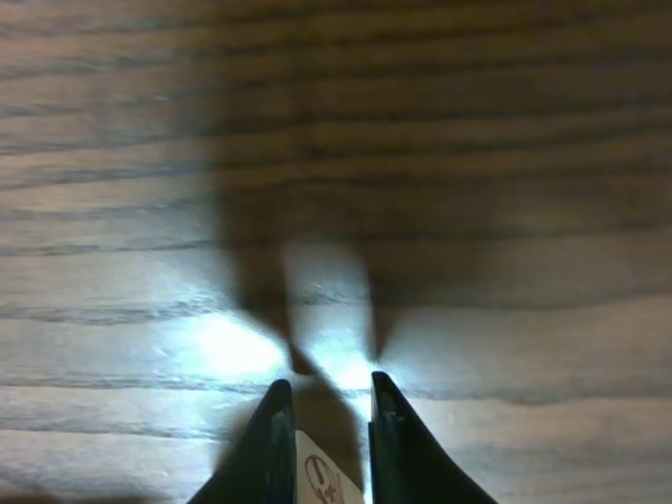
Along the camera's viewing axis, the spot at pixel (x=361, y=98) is 8.5 cm out.
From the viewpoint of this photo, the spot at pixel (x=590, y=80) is 8.5 cm away.
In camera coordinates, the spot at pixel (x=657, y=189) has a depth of 9.3 cm.
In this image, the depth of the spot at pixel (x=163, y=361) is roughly 10.5 cm.
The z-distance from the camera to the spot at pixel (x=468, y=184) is 9.2 cm.
